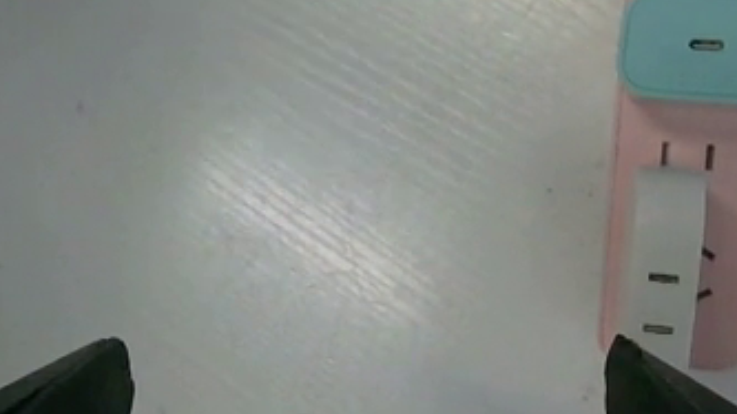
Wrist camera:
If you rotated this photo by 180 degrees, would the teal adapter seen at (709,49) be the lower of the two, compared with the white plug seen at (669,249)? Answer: yes
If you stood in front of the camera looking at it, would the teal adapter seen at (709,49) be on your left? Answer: yes
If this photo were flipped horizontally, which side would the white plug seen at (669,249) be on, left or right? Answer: left
